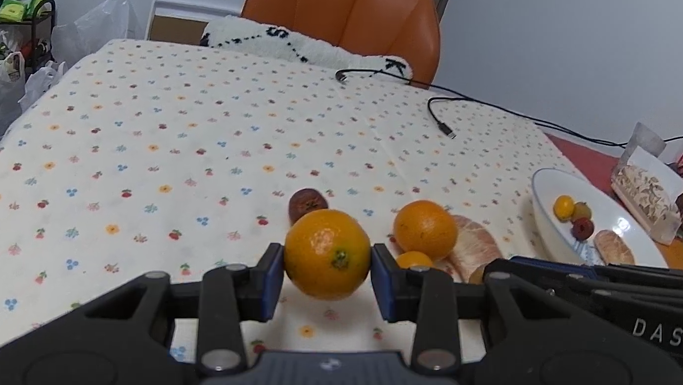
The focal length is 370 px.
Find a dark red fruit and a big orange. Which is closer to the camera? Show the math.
Dark red fruit: at (304, 201), depth: about 22.4 cm
Big orange: at (326, 248), depth: about 14.1 cm
Depths: 14.1 < 22.4
Closer: big orange
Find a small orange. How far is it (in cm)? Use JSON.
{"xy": [425, 228], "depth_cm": 21.6}
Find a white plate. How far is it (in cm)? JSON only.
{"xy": [549, 183], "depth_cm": 34.3}
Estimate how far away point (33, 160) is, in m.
0.193
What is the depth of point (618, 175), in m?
0.505
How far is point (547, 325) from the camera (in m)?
0.061
